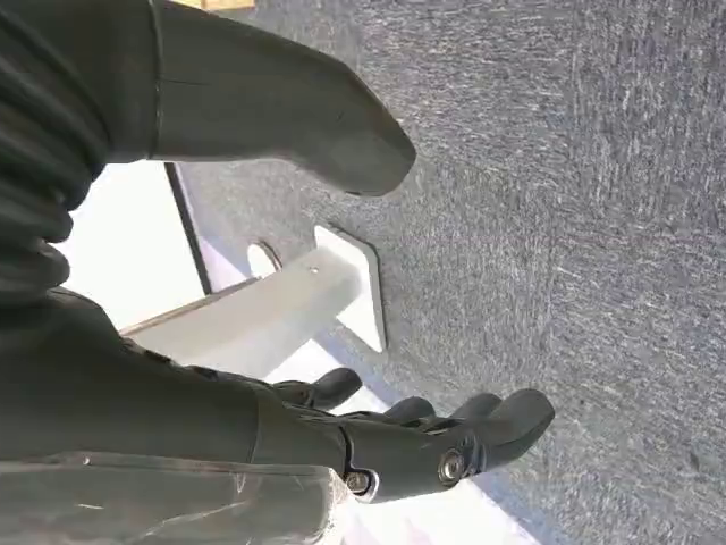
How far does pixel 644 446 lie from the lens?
64.1 centimetres

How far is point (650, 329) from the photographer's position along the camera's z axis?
1.863 ft

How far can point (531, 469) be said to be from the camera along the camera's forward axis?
2.863ft

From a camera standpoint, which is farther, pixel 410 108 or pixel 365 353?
pixel 365 353

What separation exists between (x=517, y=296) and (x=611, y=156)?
0.27 m

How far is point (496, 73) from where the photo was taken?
24.25 inches

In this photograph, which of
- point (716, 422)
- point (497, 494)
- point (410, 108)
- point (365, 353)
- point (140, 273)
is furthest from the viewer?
point (140, 273)

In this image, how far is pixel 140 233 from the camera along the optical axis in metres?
2.01

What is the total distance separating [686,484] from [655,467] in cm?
4.3

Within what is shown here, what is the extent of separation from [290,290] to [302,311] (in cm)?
6.1

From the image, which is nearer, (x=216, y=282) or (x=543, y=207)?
(x=543, y=207)

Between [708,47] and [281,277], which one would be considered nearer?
[708,47]

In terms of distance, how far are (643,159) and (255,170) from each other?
1059 mm

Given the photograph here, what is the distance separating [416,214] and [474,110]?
23.7 centimetres

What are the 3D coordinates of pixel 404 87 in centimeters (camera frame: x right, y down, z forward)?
(6.6, -28.9, 76.6)

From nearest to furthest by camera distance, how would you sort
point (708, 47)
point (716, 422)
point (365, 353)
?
1. point (708, 47)
2. point (716, 422)
3. point (365, 353)

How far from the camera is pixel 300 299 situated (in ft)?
3.38

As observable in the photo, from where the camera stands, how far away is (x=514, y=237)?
694mm

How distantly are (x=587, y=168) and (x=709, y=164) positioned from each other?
0.441 ft

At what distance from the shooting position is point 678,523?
2.104ft

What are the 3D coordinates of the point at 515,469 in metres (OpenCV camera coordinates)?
(0.293, 0.378, 0.913)

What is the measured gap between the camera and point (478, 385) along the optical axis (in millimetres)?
906

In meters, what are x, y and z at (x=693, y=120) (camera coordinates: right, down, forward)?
(0.322, -0.148, 0.447)
